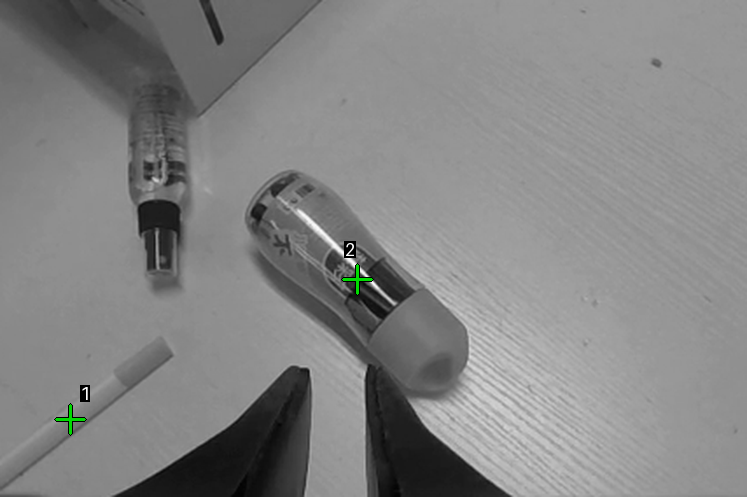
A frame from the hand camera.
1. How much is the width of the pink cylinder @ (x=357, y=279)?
39 mm
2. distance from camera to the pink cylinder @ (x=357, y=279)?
332 mm
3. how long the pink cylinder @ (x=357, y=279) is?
136 mm
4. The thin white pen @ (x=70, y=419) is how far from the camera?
360 mm
